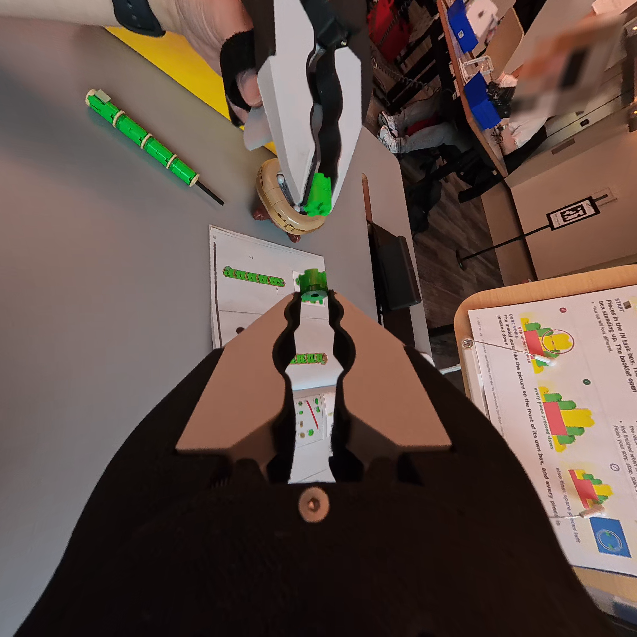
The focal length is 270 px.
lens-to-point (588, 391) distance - 11.8 inches.
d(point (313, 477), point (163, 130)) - 16.8 inches.
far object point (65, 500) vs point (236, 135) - Point (236, 135).
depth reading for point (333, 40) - 6.4 inches.
